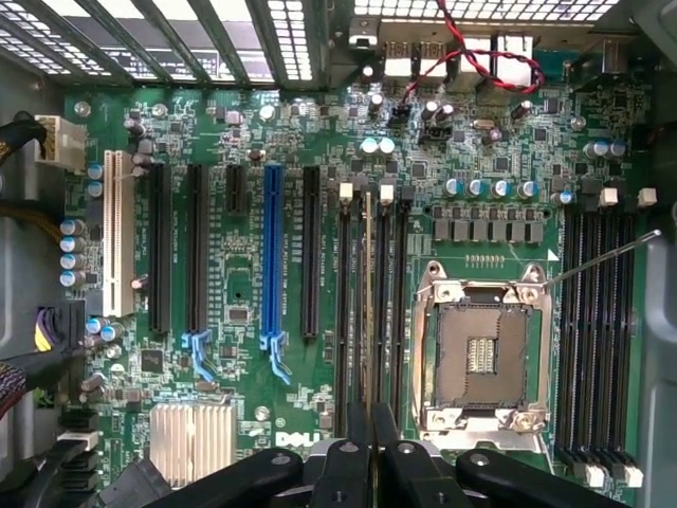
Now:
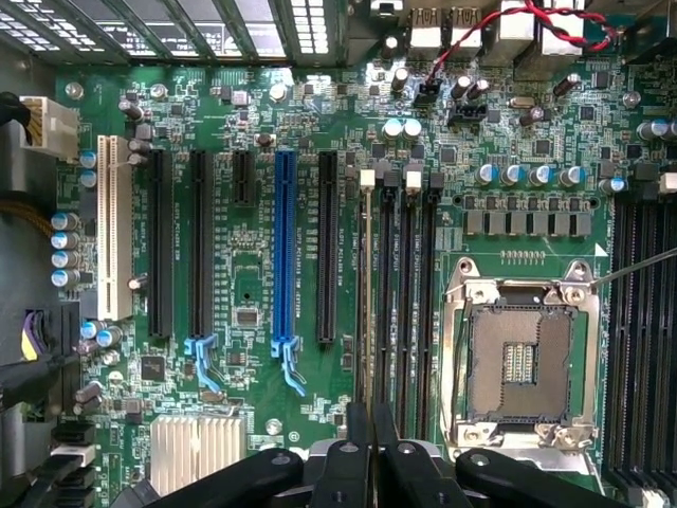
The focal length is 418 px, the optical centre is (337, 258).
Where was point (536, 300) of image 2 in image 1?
[497, 299]
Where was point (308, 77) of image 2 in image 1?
[294, 100]
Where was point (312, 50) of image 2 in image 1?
[298, 77]
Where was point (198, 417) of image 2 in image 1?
[193, 405]
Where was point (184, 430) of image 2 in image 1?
[181, 416]
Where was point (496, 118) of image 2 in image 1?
[461, 137]
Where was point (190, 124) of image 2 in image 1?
[188, 140]
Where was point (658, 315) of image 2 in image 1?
[602, 312]
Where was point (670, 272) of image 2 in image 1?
[611, 273]
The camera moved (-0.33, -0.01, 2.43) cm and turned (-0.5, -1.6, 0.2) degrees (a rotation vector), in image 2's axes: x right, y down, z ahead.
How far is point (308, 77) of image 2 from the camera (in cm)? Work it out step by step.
In image 1: (294, 100)
Lens distortion: small
Without the rotation = (294, 100) rotated by (0.5, 1.6, -0.2) degrees = (305, 96)
Disparity in y = 96 - 77 = 19 px
Pixels from centre = 96 - 258 = -162 px
Depth = (focal length × move down - pixels from centre × move ahead) / disparity = (418 × (-0.01) - (-162) × 2.43) / 19 = (-4.18 - (-393.66)) / 19 = 389.48 / 19 = 20.5 cm
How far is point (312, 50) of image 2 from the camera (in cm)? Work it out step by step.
In image 1: (298, 77)
Lens distortion: small
Without the rotation = (298, 77) rotated by (0.5, 1.6, -0.2) degrees = (309, 73)
Disparity in y = 73 - 50 = 23 px
Pixels from centre = 73 - 258 = -185 px
Depth = (focal length × move down - pixels from centre × move ahead) / disparity = (418 × (-0.01) - (-185) × 2.43) / 23 = (-4.18 - (-449.55)) / 23 = 445.37 / 23 = 19.4 cm
